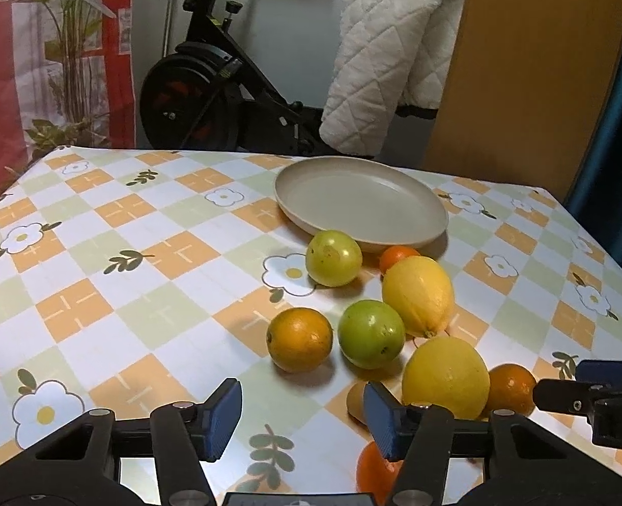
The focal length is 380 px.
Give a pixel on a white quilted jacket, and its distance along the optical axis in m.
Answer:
[391, 55], 0.759 m

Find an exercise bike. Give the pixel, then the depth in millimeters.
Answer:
[208, 86], 1158 millimeters

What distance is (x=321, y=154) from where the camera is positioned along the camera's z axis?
1160 mm

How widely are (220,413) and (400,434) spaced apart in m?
0.055

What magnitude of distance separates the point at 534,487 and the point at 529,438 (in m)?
0.026

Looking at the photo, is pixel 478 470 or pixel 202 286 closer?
pixel 478 470

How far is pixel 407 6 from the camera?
0.698m

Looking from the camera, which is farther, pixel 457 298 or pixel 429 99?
pixel 429 99

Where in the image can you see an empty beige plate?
[361,203]

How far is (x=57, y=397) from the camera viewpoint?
0.654ft

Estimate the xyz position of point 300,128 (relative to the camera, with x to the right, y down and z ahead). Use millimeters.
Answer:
(-29, -373, 1097)

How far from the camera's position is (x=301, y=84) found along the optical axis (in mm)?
1361

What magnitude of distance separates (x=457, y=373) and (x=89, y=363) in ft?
0.800

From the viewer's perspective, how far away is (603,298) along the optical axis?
0.374 metres

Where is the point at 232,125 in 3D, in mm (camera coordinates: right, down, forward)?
(-263, -440, 1234)

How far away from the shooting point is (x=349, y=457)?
203 millimetres

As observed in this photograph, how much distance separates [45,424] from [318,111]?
1.117 meters

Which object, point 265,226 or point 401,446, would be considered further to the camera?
point 265,226

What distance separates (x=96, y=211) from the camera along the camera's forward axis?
37.7 centimetres

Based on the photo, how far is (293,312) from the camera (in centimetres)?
24.1
